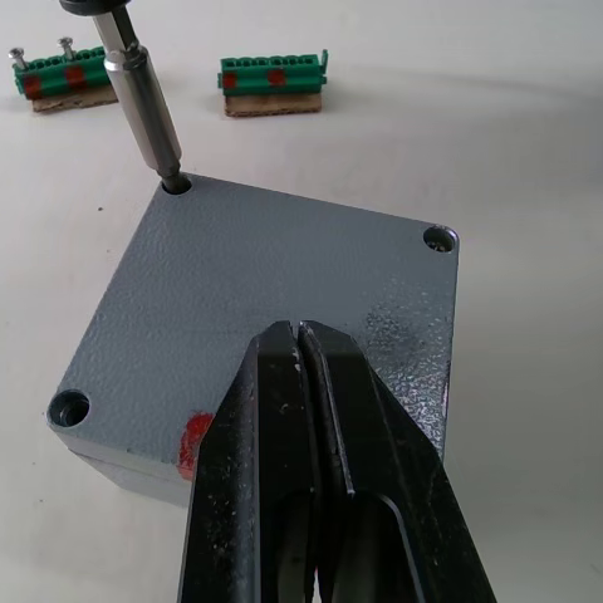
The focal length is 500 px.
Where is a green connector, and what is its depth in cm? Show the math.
Pixel: (299, 74)
Edges: (218, 76), (324, 71)
Size in pixels = √((324 − 218)² + (76 − 71)²) = 106 px
Real size ≈ 4.8 cm
Distance = focal length × real size / size in pixels = 500 × 4.8 / 106 = 22.6 cm
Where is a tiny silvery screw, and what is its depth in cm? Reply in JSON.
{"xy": [16, 53], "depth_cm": 21.8}
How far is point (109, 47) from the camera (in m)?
0.099
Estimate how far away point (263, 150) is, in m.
0.222
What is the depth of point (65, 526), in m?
0.143
